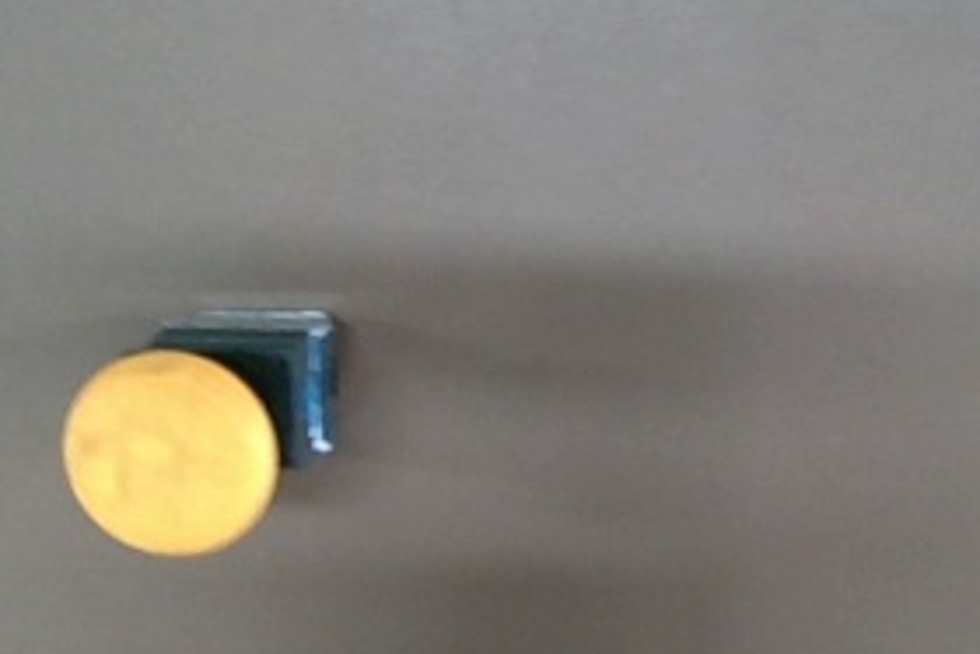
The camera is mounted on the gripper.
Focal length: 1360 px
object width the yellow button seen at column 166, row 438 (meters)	0.04
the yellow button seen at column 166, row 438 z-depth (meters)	0.25
